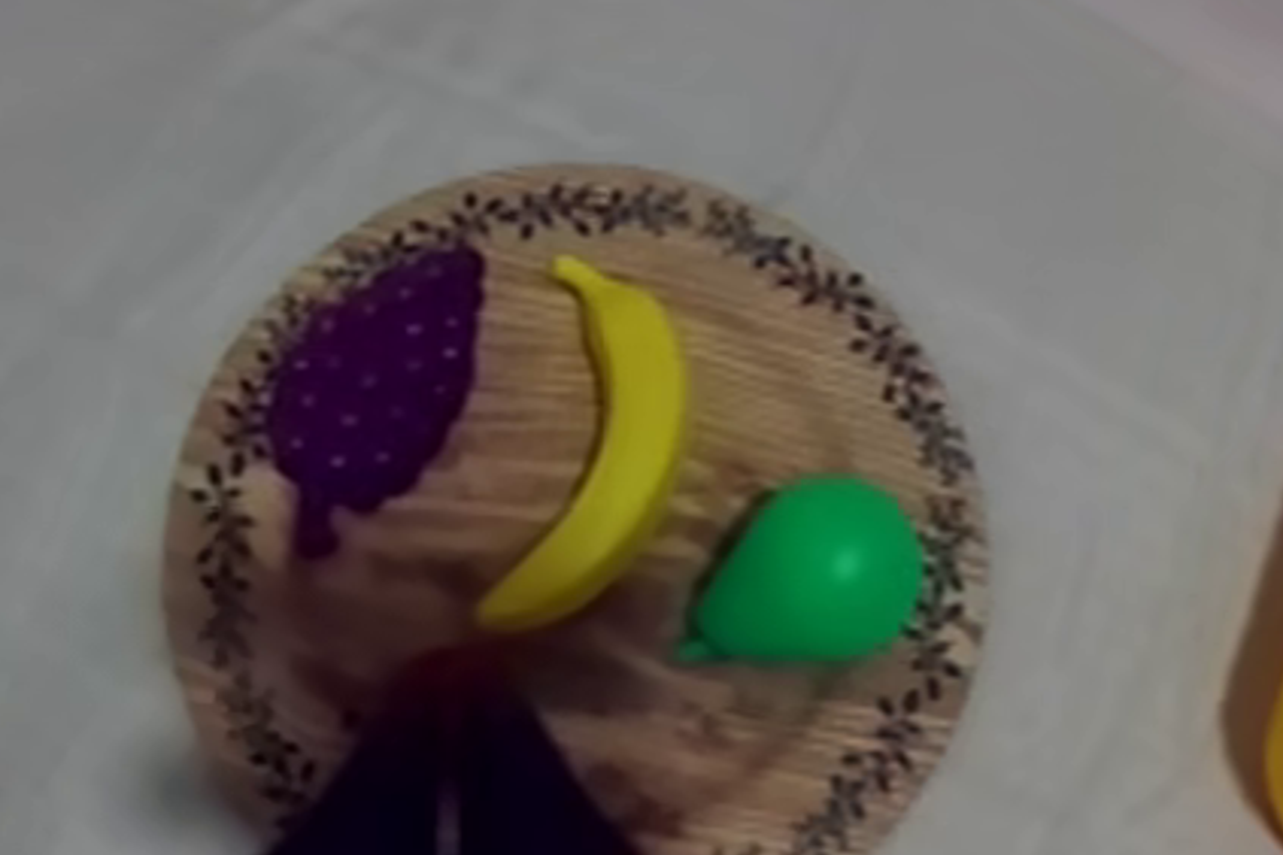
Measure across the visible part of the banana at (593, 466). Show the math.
True size ≈ 12.6 cm
Edge pixels: (560, 618), (633, 286)
Size in the image = sqrt((633 - 560)^2 + (618 - 286)^2) = 340 px
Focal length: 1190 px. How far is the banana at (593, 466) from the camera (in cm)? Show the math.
Depth = focal length * true size / size in the image = 1190 * 12.6 / 340 = 44.1 cm
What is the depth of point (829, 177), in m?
0.475
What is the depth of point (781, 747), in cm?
40.8
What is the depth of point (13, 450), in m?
0.452
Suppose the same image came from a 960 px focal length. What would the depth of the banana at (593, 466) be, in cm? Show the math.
Depth = focal length * true size / size in the image = 960 * 12.6 / 340 = 35.6 cm
